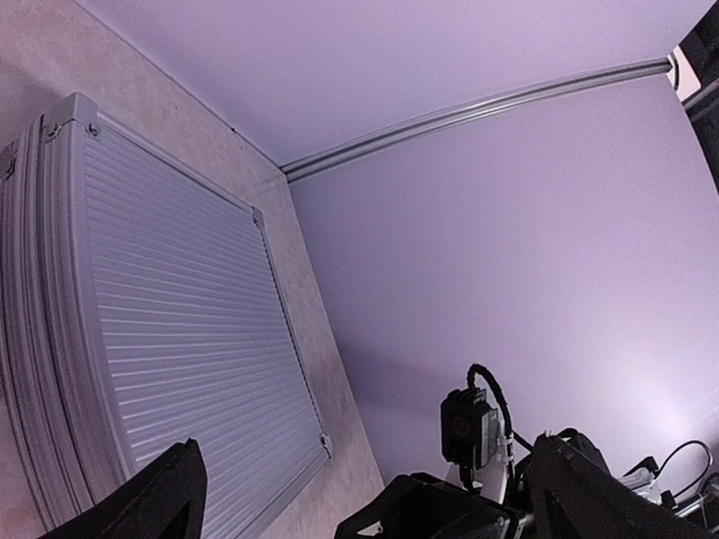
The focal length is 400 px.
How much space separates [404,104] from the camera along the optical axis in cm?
65.8

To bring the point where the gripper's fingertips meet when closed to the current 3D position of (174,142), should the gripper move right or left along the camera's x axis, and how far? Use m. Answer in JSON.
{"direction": "left", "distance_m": 0.176}

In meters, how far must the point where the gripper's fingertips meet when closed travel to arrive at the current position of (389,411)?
0.674

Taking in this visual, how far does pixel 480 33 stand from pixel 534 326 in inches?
20.45

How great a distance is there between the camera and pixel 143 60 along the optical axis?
0.294 meters

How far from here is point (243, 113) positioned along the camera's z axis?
52.6cm

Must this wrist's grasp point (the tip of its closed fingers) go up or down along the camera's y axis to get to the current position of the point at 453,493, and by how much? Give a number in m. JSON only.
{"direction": "down", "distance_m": 0.105}

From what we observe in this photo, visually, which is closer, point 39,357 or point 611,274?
point 39,357

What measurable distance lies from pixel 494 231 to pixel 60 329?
0.711 meters

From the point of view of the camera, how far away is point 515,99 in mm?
713

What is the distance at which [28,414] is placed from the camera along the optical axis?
0.120 metres

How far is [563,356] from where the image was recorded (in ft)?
2.254

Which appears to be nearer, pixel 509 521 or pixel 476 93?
pixel 509 521

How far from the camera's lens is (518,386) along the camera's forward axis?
2.285 ft

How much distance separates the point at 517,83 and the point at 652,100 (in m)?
0.358

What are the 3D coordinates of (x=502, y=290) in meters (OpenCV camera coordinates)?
(0.266, 0.037, 0.712)

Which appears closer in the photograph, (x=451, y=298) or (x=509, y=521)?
(x=509, y=521)

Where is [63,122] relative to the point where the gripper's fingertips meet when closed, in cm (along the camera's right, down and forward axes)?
(-12.5, -11.2, 3.1)

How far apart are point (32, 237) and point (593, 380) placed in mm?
846

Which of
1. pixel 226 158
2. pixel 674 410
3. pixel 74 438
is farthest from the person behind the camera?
pixel 674 410

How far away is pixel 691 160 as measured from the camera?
65.6 centimetres

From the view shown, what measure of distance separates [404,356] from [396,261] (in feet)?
0.592

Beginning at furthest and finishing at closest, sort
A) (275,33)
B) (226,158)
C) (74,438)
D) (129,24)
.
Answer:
(226,158)
(275,33)
(129,24)
(74,438)

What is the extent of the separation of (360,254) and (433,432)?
37.4cm

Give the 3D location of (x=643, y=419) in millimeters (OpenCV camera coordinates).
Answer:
(597, 315, 651)

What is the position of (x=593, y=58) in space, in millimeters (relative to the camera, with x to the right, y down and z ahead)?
(467, -424, 622)

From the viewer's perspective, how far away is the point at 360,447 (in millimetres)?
599
